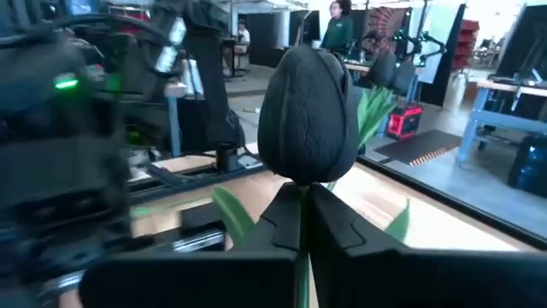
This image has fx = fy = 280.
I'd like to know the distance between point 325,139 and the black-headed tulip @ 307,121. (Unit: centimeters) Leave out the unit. 0.9
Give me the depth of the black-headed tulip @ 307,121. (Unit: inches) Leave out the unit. 3.6
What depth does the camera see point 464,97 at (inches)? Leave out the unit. 178.6
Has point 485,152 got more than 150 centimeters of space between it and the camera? Yes.
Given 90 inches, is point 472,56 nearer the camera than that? No.
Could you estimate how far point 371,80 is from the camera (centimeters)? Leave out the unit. 39.2
